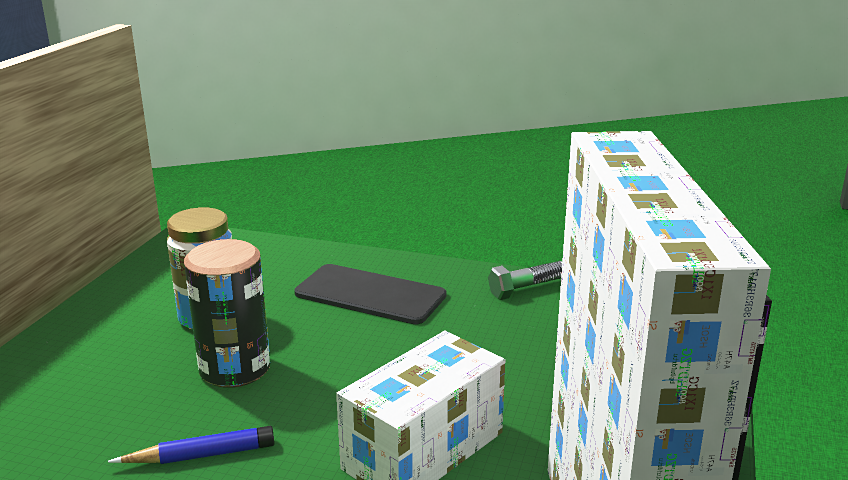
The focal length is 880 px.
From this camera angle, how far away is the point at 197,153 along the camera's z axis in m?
3.15

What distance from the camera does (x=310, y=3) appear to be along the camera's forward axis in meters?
3.05

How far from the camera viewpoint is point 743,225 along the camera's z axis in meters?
2.66

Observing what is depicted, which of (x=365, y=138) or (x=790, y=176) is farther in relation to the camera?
(x=365, y=138)

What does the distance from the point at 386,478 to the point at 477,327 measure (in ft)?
0.88

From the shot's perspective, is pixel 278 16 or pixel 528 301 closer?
pixel 528 301

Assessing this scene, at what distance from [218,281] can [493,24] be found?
106.70 inches

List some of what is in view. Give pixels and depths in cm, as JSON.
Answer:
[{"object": "phone", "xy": [371, 293], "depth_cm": 93.9}, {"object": "can", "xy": [228, 312], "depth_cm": 75.9}]

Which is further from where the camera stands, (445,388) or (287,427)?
(287,427)

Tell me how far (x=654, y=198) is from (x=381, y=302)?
0.49m

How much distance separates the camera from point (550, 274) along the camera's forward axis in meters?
0.96

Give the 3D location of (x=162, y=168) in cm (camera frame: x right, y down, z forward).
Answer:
(-93.2, -25.5, 312.1)

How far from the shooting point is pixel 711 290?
400 mm

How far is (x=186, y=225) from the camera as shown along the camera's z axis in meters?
0.84

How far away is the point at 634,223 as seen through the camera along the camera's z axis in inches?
17.32

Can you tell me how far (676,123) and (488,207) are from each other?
3.922ft

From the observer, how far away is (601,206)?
19.47 inches

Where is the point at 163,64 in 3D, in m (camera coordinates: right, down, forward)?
(-0.890, -0.599, 2.990)
